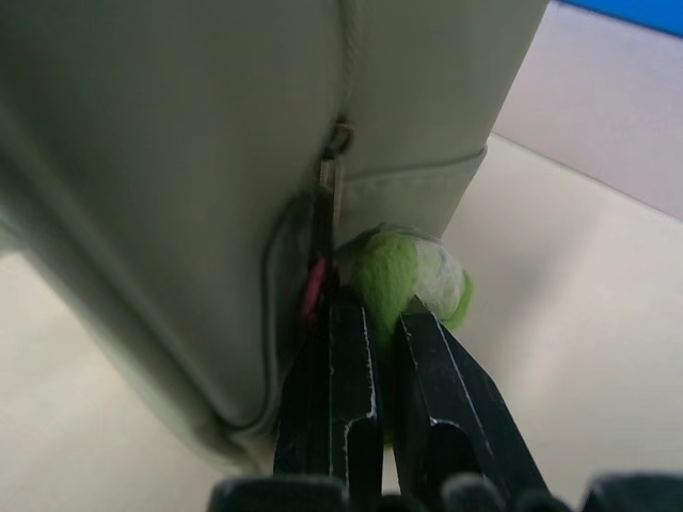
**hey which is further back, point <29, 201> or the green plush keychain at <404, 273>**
The green plush keychain at <404, 273>.

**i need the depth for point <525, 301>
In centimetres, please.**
About 16.6cm.

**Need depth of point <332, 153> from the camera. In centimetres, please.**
About 7.6cm.

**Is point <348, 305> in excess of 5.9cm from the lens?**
Yes.

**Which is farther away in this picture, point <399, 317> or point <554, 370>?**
Point <554, 370>.

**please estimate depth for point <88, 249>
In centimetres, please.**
About 6.3cm.

